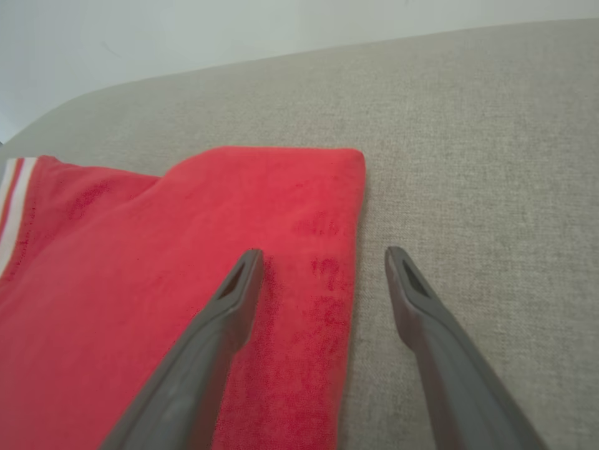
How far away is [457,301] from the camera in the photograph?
105mm

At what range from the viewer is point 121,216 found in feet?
0.57

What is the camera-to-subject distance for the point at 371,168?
166mm

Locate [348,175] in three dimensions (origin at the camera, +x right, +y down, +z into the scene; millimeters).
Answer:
(24, -24, 147)

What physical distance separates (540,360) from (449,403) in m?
0.05

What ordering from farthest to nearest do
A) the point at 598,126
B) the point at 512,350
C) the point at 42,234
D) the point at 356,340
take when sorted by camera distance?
the point at 42,234 > the point at 598,126 > the point at 356,340 > the point at 512,350

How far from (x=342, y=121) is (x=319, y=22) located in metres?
0.37

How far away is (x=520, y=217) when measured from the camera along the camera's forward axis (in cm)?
11.7

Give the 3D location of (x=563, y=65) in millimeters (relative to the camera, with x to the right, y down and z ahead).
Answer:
(165, -101, 176)

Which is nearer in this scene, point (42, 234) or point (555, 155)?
point (555, 155)

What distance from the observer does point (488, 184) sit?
0.435ft

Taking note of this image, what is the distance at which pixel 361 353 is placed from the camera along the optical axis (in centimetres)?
10.6

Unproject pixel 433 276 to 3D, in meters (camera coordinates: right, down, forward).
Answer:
(0.053, 0.020, 0.114)

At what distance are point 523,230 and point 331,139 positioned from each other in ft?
0.40

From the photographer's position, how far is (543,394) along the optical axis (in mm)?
78

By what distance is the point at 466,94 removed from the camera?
7.29 inches

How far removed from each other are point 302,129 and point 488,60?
140 millimetres

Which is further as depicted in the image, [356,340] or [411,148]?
[411,148]

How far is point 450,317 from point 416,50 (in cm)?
25.6

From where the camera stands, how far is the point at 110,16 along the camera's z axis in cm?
58.7

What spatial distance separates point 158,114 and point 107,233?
20.0cm

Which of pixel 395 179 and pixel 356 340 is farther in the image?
pixel 395 179

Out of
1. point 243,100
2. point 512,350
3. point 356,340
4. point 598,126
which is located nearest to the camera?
point 512,350
